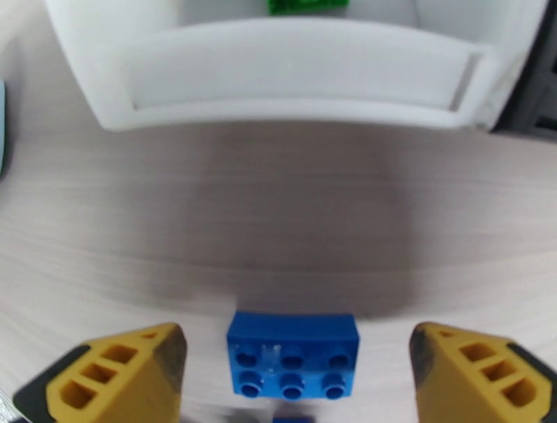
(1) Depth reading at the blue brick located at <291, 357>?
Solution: 9.4 centimetres
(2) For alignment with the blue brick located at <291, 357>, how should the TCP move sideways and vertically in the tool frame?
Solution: 0.3 centimetres left / 0.8 centimetres down
